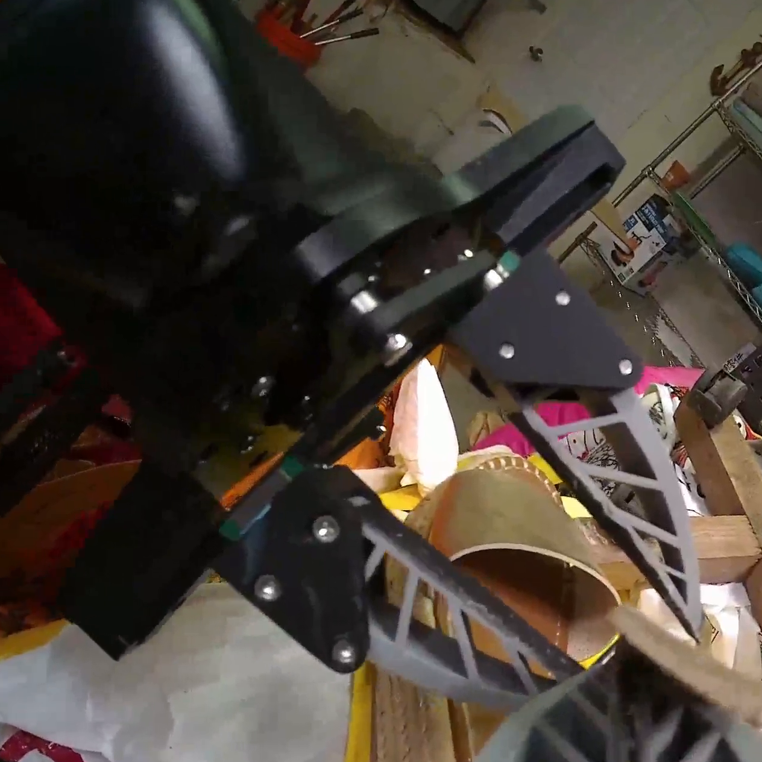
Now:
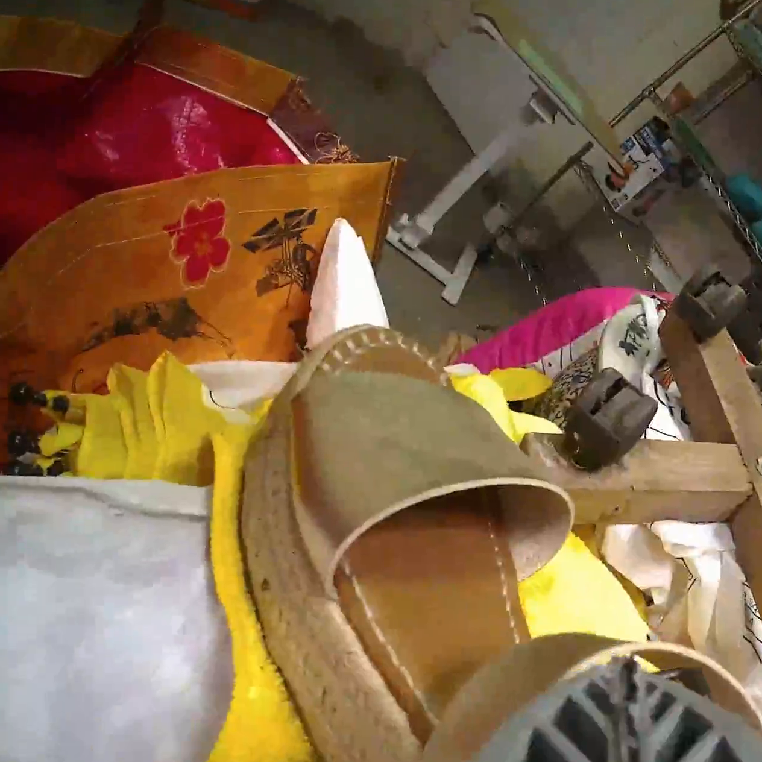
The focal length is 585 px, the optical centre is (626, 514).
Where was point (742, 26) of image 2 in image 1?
[731, 103]
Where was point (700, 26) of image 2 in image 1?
[692, 104]
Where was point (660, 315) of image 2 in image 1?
[674, 403]
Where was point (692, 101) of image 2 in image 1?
[689, 177]
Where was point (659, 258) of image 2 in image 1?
[665, 324]
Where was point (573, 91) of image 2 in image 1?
hidden
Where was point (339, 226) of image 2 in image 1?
[416, 359]
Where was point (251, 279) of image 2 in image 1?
hidden
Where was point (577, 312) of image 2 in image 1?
hidden
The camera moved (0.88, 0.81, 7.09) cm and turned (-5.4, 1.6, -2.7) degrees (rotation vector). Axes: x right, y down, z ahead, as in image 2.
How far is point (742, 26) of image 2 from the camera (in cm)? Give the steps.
Same point in image 1: (731, 103)
Lens distortion: too large to triangulate
Estimated depth: about 197.1 cm
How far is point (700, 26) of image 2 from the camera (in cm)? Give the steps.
Same point in image 1: (692, 104)
Lens distortion: too large to triangulate
Estimated depth: about 228.8 cm
